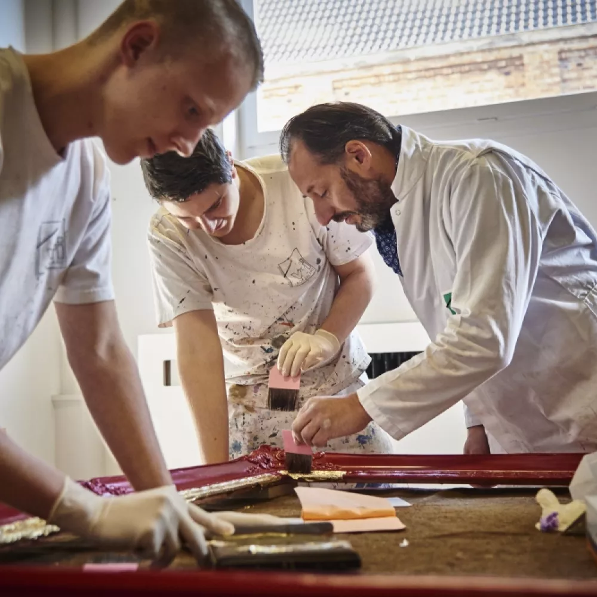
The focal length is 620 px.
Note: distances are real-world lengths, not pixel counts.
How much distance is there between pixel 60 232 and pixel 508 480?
823 mm

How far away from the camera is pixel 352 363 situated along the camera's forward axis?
1464mm

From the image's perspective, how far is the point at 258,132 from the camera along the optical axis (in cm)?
230

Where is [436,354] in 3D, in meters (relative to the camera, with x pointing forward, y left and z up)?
(1.09, -0.24, -0.10)

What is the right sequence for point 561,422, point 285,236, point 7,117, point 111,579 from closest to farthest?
point 111,579 < point 7,117 < point 561,422 < point 285,236

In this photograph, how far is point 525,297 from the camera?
109 cm

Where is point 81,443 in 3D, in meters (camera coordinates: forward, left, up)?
(2.10, 0.73, -0.49)

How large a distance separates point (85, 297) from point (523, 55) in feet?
6.06

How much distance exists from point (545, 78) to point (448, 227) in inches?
48.5

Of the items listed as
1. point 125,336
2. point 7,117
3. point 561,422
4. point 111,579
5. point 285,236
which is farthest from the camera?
point 125,336

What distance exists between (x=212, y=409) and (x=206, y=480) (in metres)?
0.33

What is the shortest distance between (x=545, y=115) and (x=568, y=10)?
457mm

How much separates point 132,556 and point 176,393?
4.47ft

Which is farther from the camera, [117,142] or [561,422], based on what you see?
[561,422]

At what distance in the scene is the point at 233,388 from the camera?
1473 millimetres

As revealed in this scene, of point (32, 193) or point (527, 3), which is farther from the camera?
point (527, 3)

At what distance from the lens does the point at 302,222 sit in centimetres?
143

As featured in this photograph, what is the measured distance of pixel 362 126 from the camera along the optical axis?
1314 millimetres

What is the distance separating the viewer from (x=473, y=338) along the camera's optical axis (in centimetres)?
104

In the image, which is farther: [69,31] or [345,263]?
[69,31]

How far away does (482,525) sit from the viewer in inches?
31.7

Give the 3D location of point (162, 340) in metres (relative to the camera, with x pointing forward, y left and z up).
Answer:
(2.04, 0.44, -0.14)

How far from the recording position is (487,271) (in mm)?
1051
